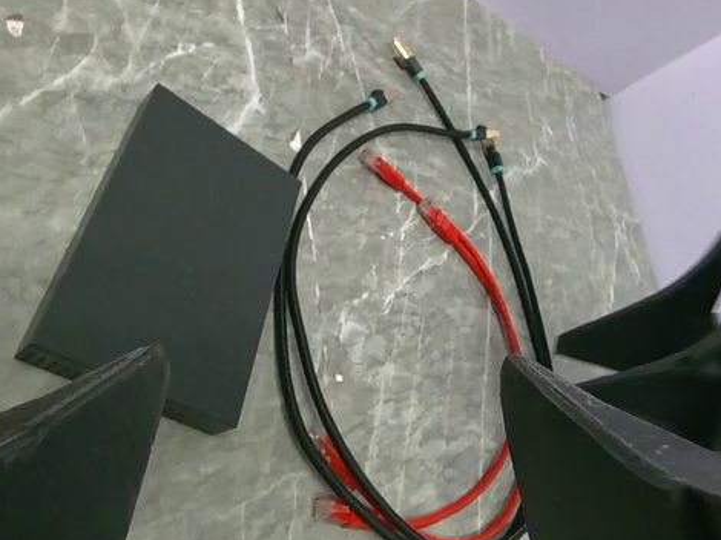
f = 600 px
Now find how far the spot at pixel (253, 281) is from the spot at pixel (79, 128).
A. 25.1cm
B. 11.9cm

B.

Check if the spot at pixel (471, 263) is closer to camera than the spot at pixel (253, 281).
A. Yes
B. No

B.

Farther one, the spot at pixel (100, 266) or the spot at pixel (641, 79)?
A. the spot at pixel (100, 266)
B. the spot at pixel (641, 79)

B.

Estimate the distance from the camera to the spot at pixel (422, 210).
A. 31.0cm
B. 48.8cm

B.

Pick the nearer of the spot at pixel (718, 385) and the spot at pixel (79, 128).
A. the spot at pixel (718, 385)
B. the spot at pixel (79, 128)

A.

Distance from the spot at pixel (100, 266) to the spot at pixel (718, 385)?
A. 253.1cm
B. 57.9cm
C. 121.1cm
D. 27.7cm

D.

